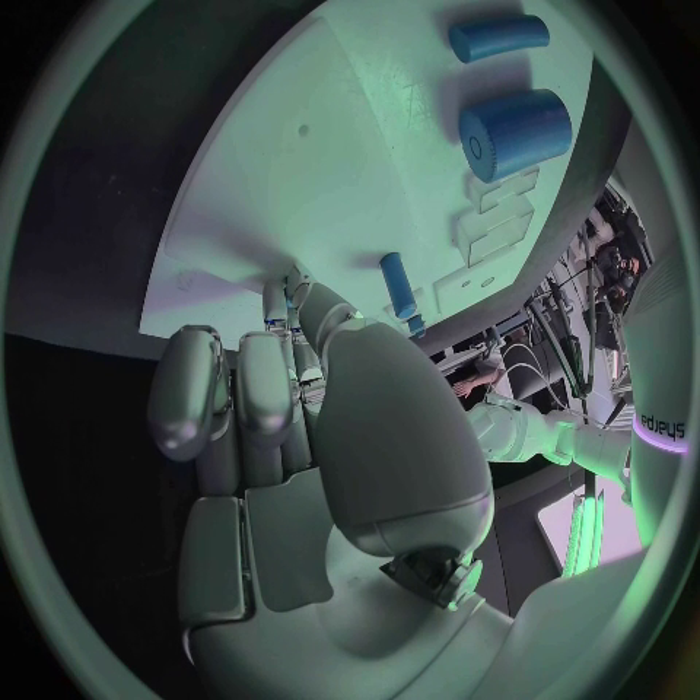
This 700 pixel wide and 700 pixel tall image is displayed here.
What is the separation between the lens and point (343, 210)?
0.324 feet

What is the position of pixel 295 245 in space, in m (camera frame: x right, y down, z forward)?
(-0.030, -0.050, 0.109)

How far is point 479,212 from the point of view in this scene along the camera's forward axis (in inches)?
4.31

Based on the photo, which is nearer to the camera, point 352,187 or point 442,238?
point 352,187

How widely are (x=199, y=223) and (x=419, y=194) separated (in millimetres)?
127

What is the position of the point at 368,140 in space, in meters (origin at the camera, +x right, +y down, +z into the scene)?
(0.010, -0.074, 0.068)

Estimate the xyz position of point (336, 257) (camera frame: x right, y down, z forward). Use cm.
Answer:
(-0.6, -5.0, 12.8)

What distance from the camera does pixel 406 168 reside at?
3.49 inches

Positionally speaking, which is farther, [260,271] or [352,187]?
[260,271]

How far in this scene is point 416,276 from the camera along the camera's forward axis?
190 mm

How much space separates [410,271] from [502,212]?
0.310 ft

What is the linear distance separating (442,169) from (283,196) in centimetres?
9.4

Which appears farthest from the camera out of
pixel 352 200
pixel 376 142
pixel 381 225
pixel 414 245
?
pixel 414 245

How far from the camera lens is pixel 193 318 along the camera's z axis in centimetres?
14.9

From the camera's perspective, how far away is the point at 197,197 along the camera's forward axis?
61 mm

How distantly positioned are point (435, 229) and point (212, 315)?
0.202 meters

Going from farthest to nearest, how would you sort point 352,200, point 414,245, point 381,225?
point 414,245 > point 381,225 > point 352,200

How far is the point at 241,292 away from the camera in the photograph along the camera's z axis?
0.468 feet

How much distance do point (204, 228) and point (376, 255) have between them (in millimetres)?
113

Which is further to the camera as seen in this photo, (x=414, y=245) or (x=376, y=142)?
(x=414, y=245)

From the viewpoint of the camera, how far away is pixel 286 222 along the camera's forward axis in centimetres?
9.3

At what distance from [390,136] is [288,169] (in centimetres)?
5.1

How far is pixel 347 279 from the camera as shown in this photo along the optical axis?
0.154 metres
